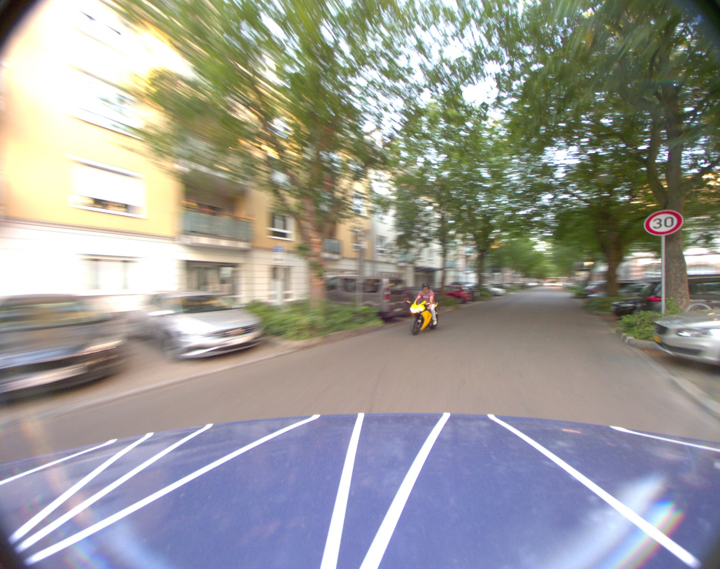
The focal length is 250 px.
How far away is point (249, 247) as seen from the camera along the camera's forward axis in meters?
11.4

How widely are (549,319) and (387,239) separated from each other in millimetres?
13746

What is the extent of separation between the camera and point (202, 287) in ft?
43.9

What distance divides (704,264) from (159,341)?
52.5m

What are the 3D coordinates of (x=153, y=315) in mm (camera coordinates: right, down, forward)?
(-5276, 704, 6408)

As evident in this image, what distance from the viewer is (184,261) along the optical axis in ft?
33.5

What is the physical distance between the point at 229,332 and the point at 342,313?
13.0 ft

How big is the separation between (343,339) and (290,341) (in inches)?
70.9

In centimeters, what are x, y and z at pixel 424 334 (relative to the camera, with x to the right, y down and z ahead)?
(213, 156, 848)

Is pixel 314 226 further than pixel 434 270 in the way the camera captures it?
No

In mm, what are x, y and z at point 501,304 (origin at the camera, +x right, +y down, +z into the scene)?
(11081, 1354, 20024)

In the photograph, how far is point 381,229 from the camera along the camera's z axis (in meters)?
20.7

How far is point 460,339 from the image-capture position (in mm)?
7987

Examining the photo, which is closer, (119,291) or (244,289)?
(119,291)

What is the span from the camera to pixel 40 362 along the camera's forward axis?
3.60m

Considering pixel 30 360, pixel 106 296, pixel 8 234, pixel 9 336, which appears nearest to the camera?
pixel 30 360

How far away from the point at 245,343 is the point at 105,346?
2273mm

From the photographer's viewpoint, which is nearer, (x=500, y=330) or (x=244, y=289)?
(x=500, y=330)

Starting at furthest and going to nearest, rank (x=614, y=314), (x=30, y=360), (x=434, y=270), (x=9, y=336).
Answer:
(x=434, y=270) > (x=614, y=314) > (x=9, y=336) > (x=30, y=360)

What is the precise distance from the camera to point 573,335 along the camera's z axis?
333 inches

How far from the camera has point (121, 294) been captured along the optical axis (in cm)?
886

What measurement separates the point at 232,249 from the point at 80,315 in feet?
17.7

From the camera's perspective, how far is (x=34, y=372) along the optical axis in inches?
136
